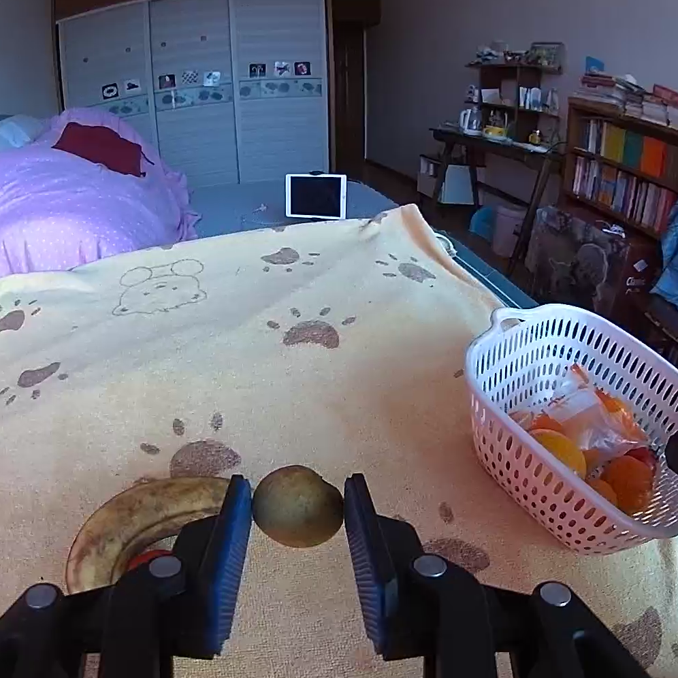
Locate the small brownish-green round fruit and estimate the distance from the camera (mm). Format: JSON
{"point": [298, 506], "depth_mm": 122}
What distance separates the purple cover from the camera? (in mm) Format: JSON
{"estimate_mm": 833}
Where in the image can you see the yellow paw-print towel? Format: JSON
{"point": [165, 353]}
How far does the camera sit from the spotted banana? (in mm) Format: JSON
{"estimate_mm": 197}
